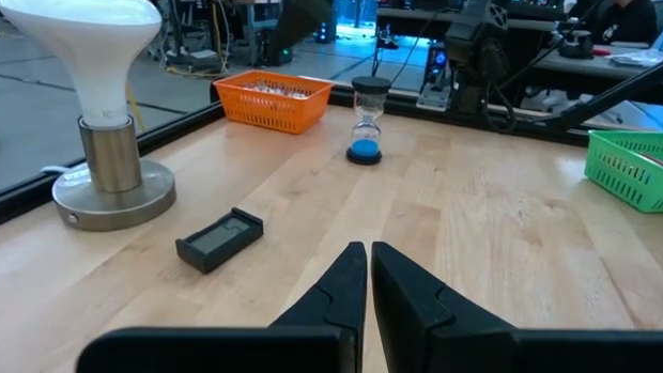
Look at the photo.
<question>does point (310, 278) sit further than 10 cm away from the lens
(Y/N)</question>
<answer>Y</answer>
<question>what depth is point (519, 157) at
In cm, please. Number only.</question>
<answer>48.3</answer>
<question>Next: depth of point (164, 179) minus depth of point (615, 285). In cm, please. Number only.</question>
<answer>6.5</answer>
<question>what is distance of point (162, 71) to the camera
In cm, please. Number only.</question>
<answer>387.8</answer>
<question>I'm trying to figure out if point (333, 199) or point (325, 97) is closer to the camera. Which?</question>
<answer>point (333, 199)</answer>
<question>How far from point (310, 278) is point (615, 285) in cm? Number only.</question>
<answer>24.2</answer>
